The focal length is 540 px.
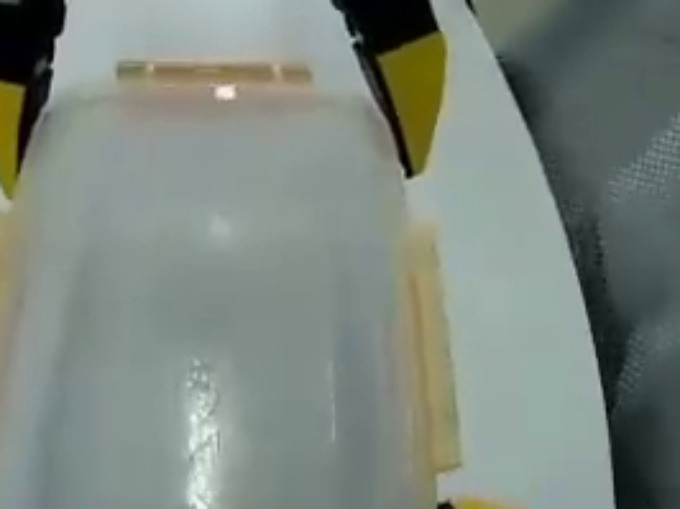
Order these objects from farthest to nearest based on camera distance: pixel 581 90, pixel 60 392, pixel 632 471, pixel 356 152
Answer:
pixel 581 90 → pixel 632 471 → pixel 356 152 → pixel 60 392

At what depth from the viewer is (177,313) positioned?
5.58 inches

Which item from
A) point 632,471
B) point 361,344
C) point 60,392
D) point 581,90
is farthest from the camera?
point 581,90

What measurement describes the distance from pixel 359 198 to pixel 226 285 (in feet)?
0.163

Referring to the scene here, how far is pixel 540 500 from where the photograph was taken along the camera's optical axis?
0.180 metres

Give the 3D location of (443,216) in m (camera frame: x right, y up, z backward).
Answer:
(0.046, 0.016, -0.236)

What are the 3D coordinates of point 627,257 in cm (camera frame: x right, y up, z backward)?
(14.9, -0.1, -24.9)

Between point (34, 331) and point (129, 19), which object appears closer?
point (34, 331)

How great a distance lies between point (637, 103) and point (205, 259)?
237 millimetres

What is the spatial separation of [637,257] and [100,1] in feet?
1.107

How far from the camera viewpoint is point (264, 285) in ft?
0.493

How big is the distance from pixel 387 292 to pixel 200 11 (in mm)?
224

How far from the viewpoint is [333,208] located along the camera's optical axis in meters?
0.164

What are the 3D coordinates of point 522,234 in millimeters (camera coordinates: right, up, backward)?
(85, 9, -239)

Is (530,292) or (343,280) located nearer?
(343,280)

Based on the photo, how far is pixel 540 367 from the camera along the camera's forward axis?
8.16 inches

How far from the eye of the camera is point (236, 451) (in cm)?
12.8

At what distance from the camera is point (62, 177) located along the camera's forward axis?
5.72 inches

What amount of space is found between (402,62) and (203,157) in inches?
2.64

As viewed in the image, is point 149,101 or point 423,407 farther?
point 149,101

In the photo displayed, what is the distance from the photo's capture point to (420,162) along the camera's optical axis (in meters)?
0.162

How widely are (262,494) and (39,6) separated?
14.0 cm

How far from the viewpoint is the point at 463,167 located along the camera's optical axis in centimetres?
25.4
